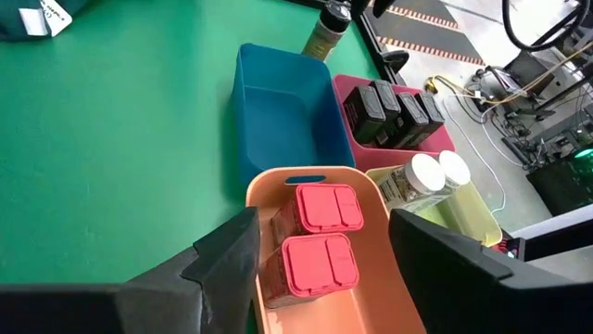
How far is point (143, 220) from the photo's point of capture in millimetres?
294

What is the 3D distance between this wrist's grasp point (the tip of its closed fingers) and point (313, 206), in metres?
0.165

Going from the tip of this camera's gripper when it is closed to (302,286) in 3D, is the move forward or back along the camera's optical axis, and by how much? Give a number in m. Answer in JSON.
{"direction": "forward", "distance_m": 0.123}

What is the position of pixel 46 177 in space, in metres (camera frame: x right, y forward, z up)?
(-0.237, 0.278, -0.008)

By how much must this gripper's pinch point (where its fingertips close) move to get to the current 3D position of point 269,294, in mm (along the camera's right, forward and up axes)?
(-40, 163, -95)

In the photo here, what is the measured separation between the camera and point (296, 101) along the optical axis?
461mm

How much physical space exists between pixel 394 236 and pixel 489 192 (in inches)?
94.83

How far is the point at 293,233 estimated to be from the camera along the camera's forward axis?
11.13 inches

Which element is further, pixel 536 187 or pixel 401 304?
pixel 536 187

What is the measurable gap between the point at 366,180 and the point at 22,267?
31.3 cm

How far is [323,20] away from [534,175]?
271.9cm

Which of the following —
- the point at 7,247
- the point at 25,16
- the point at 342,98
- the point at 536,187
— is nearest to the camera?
the point at 7,247

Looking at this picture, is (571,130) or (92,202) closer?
(92,202)

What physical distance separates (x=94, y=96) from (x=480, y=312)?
1.310ft

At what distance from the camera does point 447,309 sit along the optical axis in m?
0.072

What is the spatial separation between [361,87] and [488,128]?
2.694m

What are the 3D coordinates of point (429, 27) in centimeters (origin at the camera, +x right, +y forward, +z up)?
(137.6, 321.7, 152.1)

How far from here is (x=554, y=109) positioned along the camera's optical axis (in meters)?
2.875

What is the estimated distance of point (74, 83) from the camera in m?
0.334

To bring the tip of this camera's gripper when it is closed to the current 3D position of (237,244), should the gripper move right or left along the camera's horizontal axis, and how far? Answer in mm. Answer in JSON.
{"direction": "left", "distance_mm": 27}

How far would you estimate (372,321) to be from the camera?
0.320 m

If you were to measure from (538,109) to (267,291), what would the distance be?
3.551 m

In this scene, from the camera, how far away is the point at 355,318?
323mm

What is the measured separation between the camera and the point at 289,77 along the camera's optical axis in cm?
43.8

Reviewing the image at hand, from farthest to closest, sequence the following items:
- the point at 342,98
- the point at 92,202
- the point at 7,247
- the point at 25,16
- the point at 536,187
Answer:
the point at 536,187 → the point at 342,98 → the point at 25,16 → the point at 92,202 → the point at 7,247

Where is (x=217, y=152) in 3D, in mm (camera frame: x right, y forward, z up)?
(-101, 364, 20)

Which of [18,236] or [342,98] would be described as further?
[342,98]
